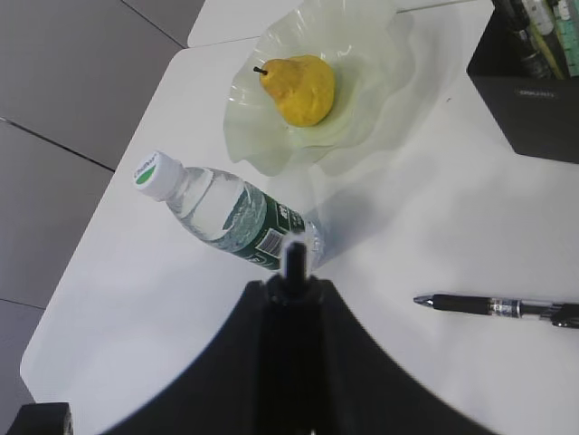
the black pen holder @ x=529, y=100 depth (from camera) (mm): 254
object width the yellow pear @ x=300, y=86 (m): 0.069
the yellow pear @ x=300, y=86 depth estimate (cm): 44.3
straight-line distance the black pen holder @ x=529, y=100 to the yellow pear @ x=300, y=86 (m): 0.234
